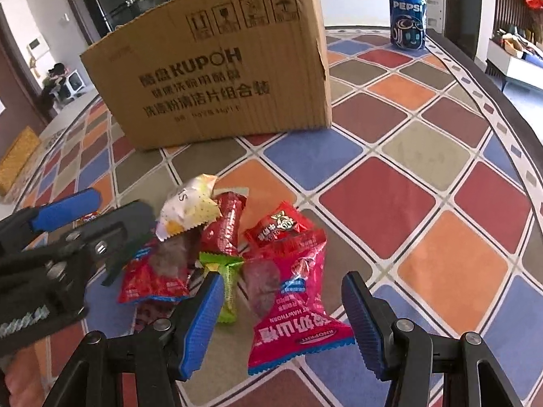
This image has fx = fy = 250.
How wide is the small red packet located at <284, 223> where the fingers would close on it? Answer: about 1.9 cm
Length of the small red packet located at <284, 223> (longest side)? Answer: about 4.0 cm
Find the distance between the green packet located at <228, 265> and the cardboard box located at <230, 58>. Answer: about 15.2 cm
